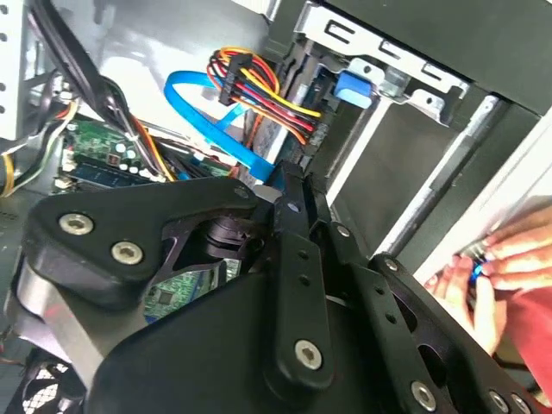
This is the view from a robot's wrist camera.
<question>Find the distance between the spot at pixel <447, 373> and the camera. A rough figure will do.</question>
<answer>90 mm</answer>
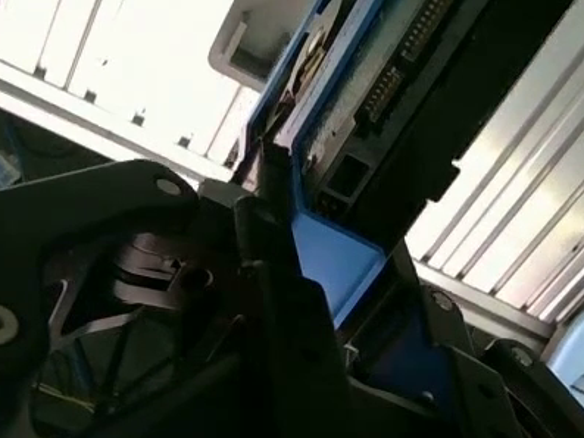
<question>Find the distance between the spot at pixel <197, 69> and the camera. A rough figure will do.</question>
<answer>450 mm</answer>
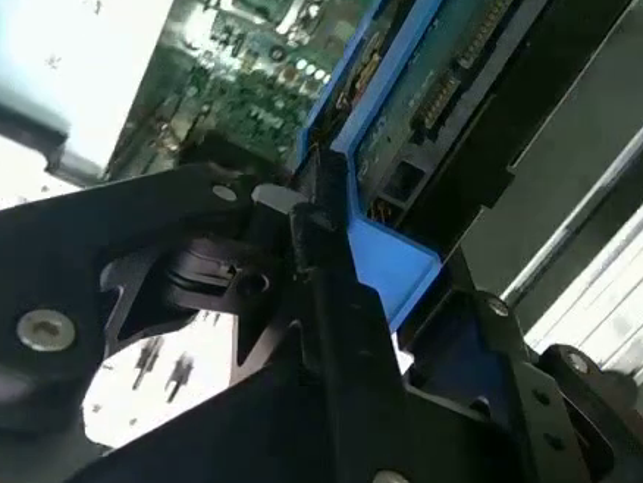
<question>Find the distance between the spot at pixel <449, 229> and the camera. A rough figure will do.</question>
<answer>130 mm</answer>
